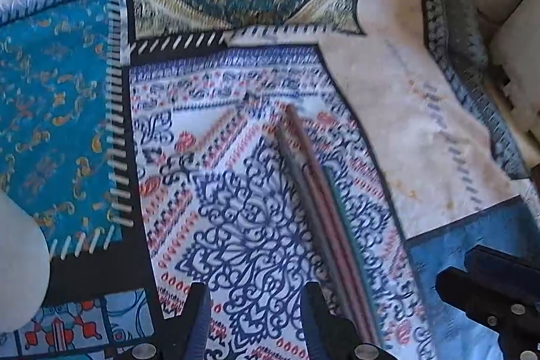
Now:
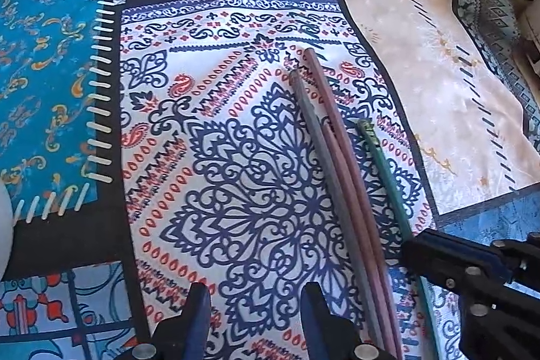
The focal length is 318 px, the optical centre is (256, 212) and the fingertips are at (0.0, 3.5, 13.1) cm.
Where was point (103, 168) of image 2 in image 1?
[125, 214]
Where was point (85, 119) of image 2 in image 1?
[106, 172]
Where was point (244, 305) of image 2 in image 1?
[244, 320]
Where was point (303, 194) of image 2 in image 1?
[288, 230]
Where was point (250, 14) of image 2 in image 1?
[239, 72]
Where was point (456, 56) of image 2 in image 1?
[424, 93]
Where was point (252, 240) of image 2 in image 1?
[248, 269]
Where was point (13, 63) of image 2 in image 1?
[34, 117]
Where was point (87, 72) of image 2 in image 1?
[104, 129]
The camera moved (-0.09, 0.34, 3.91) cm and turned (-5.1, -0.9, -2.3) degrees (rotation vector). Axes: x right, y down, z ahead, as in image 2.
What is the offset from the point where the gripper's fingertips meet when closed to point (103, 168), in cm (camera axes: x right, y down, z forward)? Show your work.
Match in image 1: (125, 214)
Lens distortion: too large to triangulate
Depth ≈ 14.5 cm
Right of the camera ≈ -7.7 cm
Down from the camera ≈ -2.2 cm
From the fingertips = (right, down, depth) - fingertips = (-7.7, -2.2, 14.5) - (0.0, 3.5, 13.1) = (-7.7, -5.7, 1.4) cm
Between the fingers? no
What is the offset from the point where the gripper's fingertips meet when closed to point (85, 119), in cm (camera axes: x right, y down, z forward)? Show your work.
Match in image 1: (106, 172)
Lens distortion: too large to triangulate
Depth ≈ 14.9 cm
Right of the camera ≈ -9.3 cm
Down from the camera ≈ -5.0 cm
From the fingertips = (right, down, depth) - fingertips = (-9.3, -5.0, 14.9) - (0.0, 3.5, 13.1) = (-9.3, -8.5, 1.8) cm
Between the fingers? no
